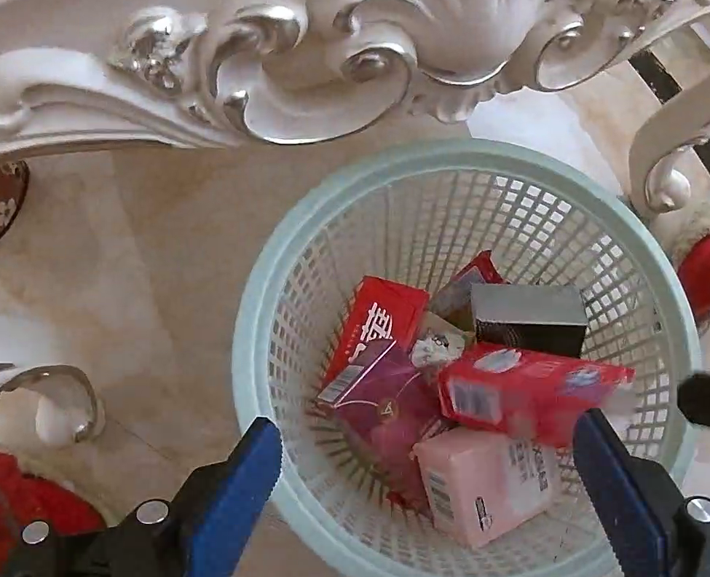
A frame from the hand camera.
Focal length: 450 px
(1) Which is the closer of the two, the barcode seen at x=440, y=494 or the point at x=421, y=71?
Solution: The point at x=421, y=71 is nearer.
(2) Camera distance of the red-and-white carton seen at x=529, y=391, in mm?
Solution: It's about 215mm away.
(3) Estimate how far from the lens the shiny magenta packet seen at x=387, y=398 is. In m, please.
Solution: I'd say 0.257m.
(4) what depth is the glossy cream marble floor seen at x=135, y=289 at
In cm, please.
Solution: 45.6cm or so.
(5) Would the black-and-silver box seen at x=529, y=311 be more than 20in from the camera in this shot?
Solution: No.
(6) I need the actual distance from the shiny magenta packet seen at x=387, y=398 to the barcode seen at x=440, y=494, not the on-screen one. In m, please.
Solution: ~0.064m
